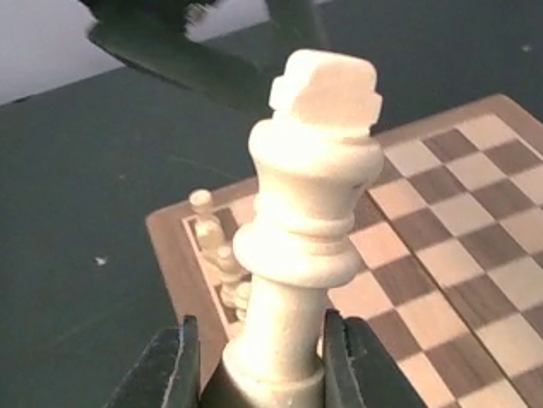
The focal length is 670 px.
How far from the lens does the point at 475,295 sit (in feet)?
1.270

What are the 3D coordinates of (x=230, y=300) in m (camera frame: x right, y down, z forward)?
(-0.025, 0.056, 0.402)

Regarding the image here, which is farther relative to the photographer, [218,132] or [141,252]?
[218,132]

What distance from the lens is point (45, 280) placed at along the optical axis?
467mm

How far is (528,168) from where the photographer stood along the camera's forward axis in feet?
1.499

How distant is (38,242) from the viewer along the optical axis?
495 mm

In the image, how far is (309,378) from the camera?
8.8cm

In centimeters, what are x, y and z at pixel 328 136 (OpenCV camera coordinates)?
(0.6, -0.8, 7.7)

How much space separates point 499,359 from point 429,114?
245 mm

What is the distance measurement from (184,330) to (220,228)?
355mm

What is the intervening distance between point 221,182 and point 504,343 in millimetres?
240

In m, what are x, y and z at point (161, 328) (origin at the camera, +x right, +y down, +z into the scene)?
(-0.069, 0.077, 0.427)

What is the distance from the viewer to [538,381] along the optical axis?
1.139 feet

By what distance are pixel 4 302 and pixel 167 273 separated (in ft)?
0.399

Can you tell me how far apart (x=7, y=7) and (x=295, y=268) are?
66.7cm

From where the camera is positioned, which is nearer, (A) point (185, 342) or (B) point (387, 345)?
(A) point (185, 342)

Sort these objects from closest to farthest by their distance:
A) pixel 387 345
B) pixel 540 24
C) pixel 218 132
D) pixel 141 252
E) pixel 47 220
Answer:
pixel 387 345 → pixel 141 252 → pixel 47 220 → pixel 218 132 → pixel 540 24

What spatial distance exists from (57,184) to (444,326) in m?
0.326

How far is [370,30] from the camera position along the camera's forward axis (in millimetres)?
660

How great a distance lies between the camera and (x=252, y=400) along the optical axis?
0.282 ft

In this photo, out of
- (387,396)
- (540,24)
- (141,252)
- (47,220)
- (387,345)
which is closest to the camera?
(387,396)

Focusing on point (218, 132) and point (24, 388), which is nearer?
point (24, 388)

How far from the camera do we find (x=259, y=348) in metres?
0.086
